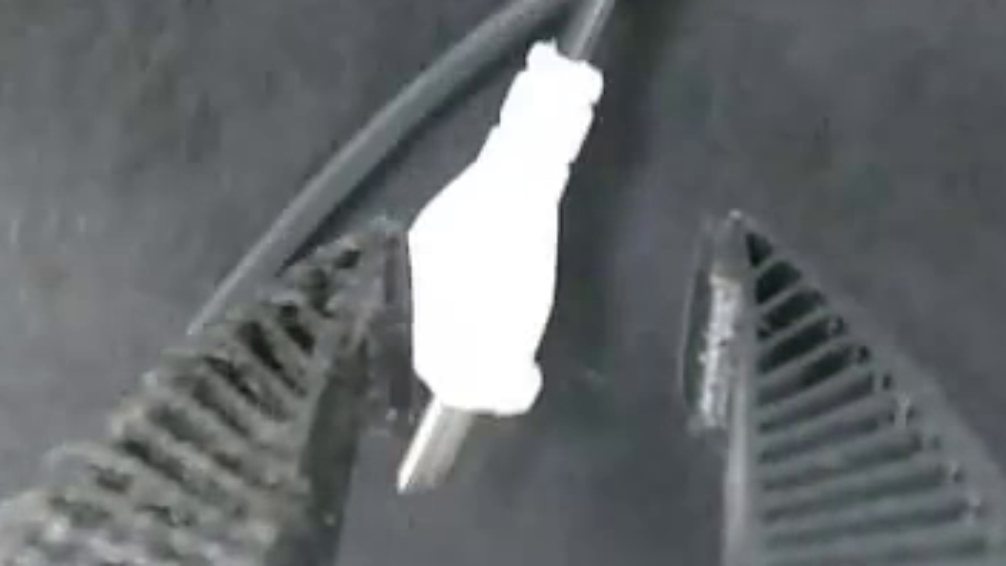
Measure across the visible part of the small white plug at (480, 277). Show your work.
Physical span ≈ 3.9 cm
Endpoints: (454, 406), (526, 62)
Span in pixels = √((526 - 454)² + (406 - 62)²) = 351 px
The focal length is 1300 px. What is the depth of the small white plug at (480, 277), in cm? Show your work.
Distance = focal length × physical span / span in pixels = 1300 × 3.9 / 351 = 14.4 cm
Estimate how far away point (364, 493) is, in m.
0.172
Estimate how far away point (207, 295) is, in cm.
17.2
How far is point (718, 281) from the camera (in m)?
0.118
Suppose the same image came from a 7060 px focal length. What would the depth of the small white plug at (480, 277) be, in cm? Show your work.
Distance = focal length × physical span / span in pixels = 7060 × 3.9 / 351 = 78.4 cm
